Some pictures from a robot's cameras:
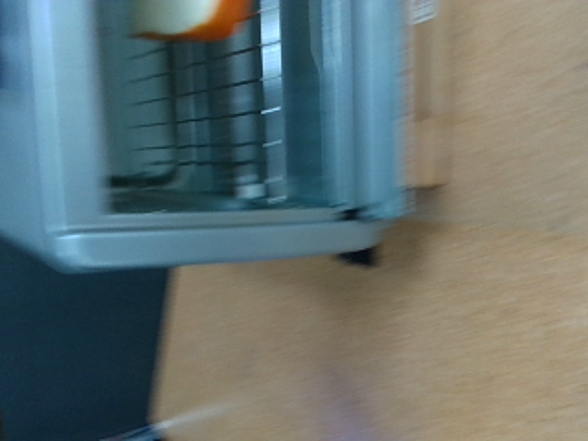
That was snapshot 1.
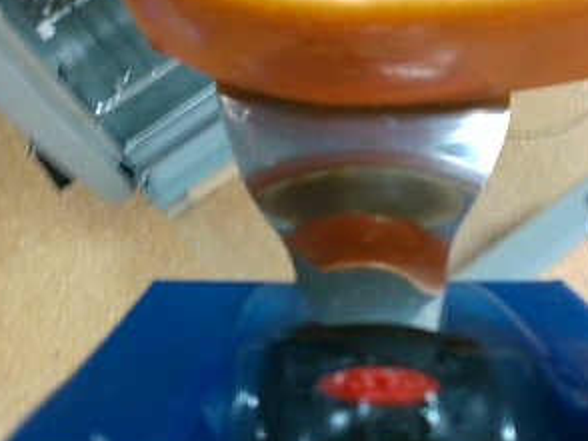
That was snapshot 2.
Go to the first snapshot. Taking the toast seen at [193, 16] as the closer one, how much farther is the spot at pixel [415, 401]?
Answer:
~0.098m.
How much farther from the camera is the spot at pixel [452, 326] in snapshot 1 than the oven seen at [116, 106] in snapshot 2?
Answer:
0.091m.
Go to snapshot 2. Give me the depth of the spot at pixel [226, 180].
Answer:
~0.418m.
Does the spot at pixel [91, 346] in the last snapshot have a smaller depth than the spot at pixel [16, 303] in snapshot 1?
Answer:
Yes.
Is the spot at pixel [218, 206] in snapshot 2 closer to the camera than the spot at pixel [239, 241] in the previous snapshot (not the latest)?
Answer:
No.
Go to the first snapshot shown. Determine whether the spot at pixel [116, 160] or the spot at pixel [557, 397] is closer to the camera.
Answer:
The spot at pixel [557, 397].
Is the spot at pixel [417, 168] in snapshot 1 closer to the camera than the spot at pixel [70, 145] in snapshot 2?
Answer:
No.
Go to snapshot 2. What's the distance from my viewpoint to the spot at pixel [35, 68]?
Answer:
~0.254m.
